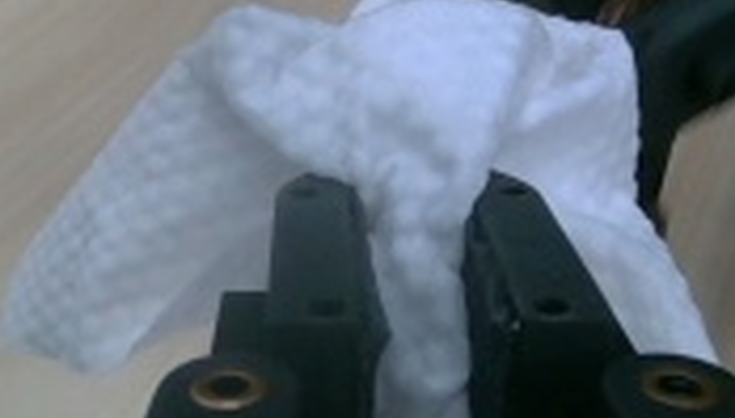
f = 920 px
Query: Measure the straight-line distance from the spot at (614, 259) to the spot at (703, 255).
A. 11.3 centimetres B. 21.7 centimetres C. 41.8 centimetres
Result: B. 21.7 centimetres
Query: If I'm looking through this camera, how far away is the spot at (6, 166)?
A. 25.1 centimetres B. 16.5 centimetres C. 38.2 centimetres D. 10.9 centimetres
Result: A. 25.1 centimetres
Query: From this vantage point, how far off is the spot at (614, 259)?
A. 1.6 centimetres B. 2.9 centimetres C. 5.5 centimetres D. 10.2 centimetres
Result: D. 10.2 centimetres
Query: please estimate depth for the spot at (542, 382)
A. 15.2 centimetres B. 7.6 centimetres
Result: B. 7.6 centimetres
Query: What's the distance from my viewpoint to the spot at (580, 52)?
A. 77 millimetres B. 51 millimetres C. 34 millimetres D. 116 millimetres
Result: D. 116 millimetres
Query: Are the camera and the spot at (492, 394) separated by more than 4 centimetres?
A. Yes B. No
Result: A. Yes
